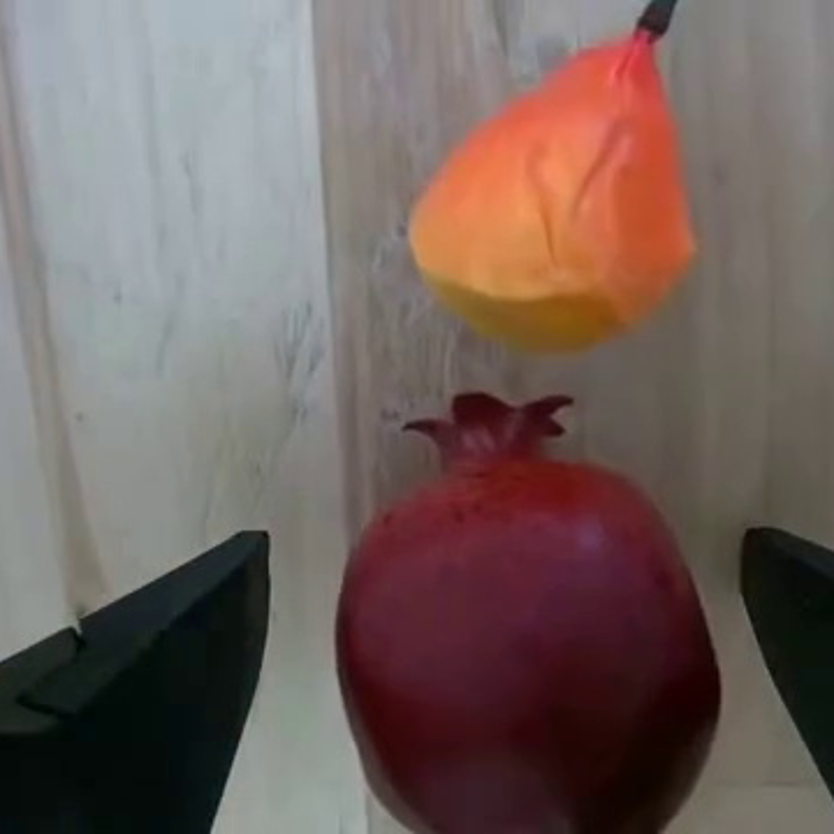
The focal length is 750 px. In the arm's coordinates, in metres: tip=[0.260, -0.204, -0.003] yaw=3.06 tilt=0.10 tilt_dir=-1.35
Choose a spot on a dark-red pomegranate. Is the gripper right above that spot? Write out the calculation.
Dark-red pomegranate: at (527, 622)
Spot straight below the gripper: (503, 555)
Error right in the image ~ -0.001 m
Error up in the image ~ 0.010 m (measured parallel to the ground, though from here the point appears below the landing spot)
Image right, in the arm's axes = (cos(yaw), sin(yaw)) = (cos(3.06), sin(3.06)) = (-0.997, 0.082)
Image up, in the arm's axes = (-sin(yaw), cos(yaw)) = (-0.082, -0.997)
Move = error right * image right + error up * image up = -0.001 * (-0.997, 0.082) + 0.010 * (-0.082, -0.997) = (0.000, -0.010) m
New position = tip + move = (0.260, -0.204) + (0.000, -0.010) = (0.260, -0.214) m
Distance to move = sqrt(0.000**2 + (-0.010)**2) = 0.010 m
Lined up (within 0.02 m)? 0.010 < 0.02, so yes
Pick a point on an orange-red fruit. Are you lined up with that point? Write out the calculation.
Orange-red fruit: at (557, 205)
Spot straight below the gripper: (503, 555)
Error right in the image ~ 0.003 m
Error up in the image ~ 0.048 m
Image right, in the arm's axes = (cos(yaw), sin(yaw)) = (cos(3.06), sin(3.06)) = (-0.997, 0.082)
Image up, in the arm's axes = (-sin(yaw), cos(yaw)) = (-0.082, -0.997)
Move = error right * image right + error up * image up = 0.003 * (-0.997, 0.082) + 0.048 * (-0.082, -0.997) = (-0.007, -0.048) m
New position = tip + move = (0.260, -0.204) + (-0.007, -0.048) = (0.253, -0.252) m
Distance to move = sqrt((-0.007)**2 + (-0.048)**2) = 0.049 m
Lined up (within 0.02 m)? 0.049 >= 0.02, so no
